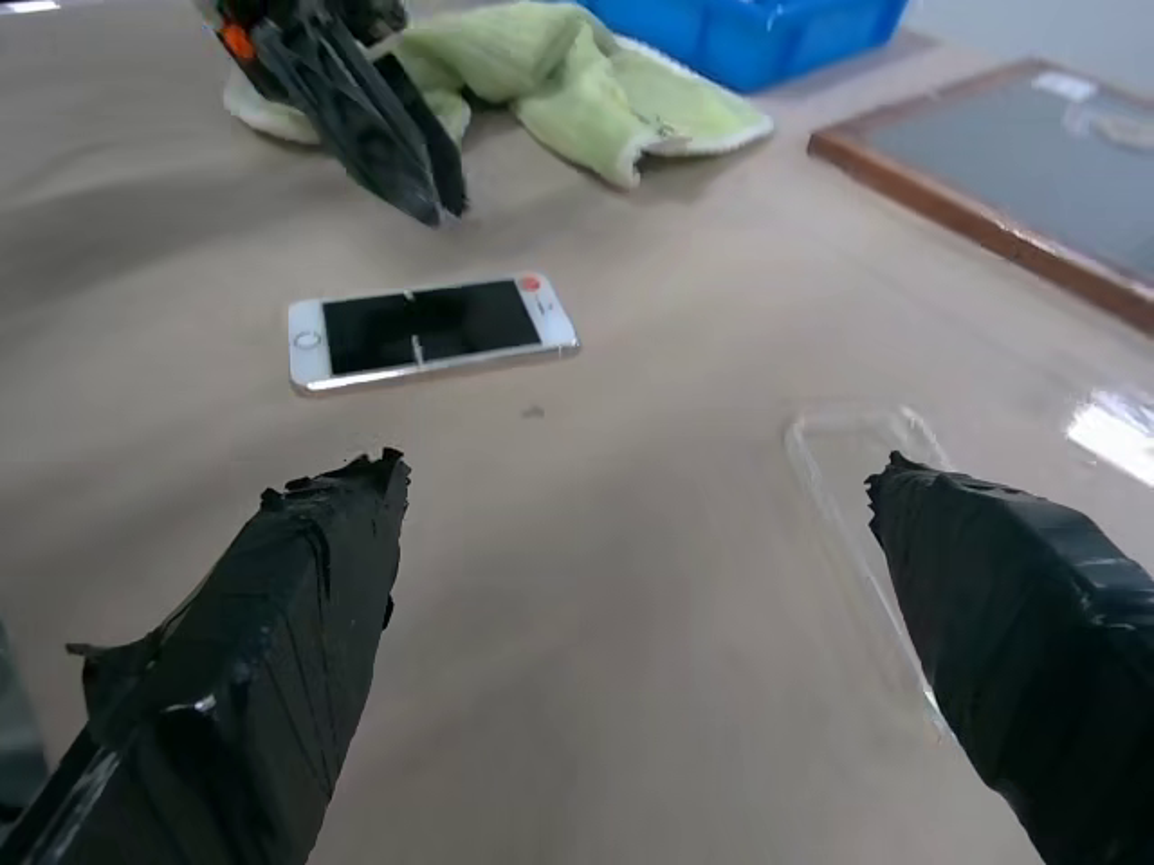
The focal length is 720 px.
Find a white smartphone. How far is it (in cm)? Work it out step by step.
Position in the image: (363, 341)
Endpoints: (290, 349), (563, 310)
Size in the image = √((563 - 290)² + (349 - 310)²) = 276 px
Physical size ≈ 11.5 cm
Depth = focal length × physical size / size in the image = 720 × 11.5 / 276 = 30.0 cm
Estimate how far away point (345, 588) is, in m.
0.077
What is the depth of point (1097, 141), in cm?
49.6
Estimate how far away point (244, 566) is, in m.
0.067
